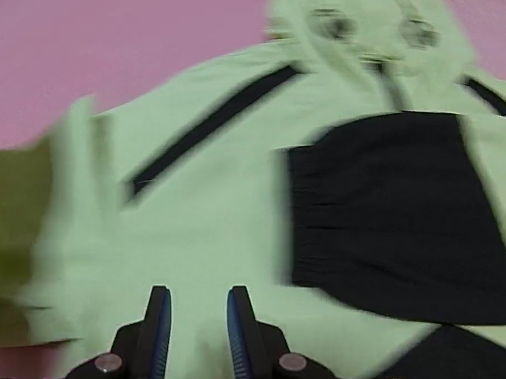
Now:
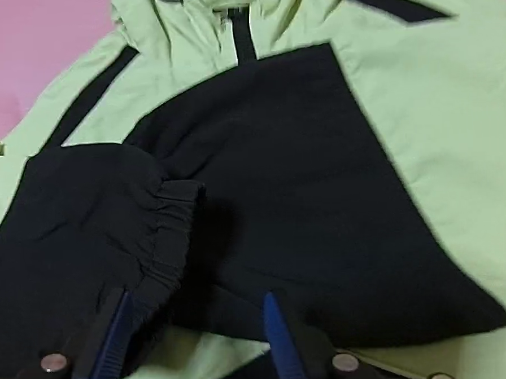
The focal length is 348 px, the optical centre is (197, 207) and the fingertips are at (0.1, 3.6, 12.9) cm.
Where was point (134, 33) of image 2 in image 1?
[307, 52]
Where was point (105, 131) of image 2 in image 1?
[275, 131]
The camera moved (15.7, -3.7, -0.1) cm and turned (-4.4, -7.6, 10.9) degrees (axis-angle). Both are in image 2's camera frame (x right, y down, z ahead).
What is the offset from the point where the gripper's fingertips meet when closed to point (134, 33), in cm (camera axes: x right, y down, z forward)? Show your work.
Same point in image 1: (307, 52)
Lens distortion: too large to triangulate
Estimated depth ≈ 26.6 cm
Right of the camera ≈ -5.4 cm
Down from the camera ≈ -14.8 cm
From the fingertips = (right, down, depth) - fingertips = (-5.4, -14.8, 26.6) - (0.1, 3.6, 12.9) = (-5.5, -18.4, 13.7) cm
Between the fingers? no
